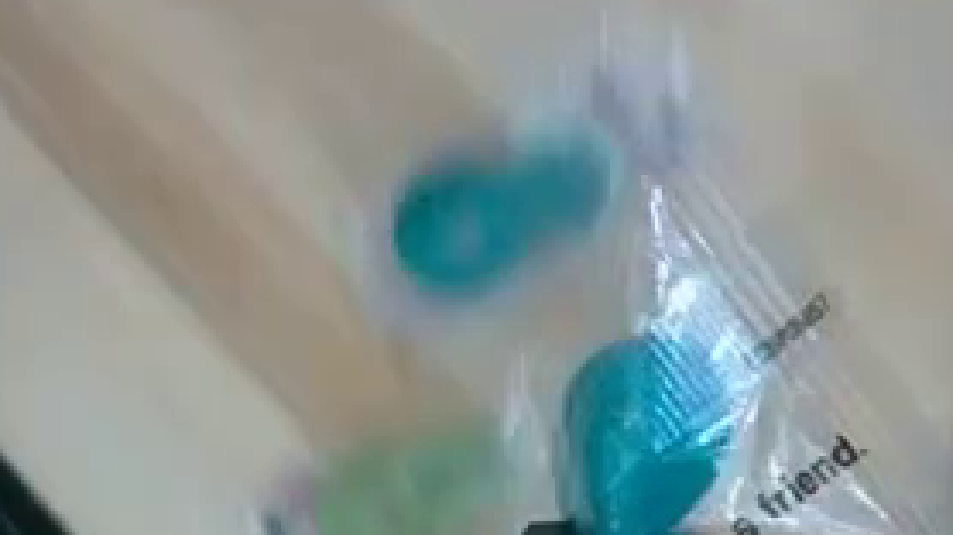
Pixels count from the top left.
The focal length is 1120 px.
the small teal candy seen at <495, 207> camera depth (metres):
0.212
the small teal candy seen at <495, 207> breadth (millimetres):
23
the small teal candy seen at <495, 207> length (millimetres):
44
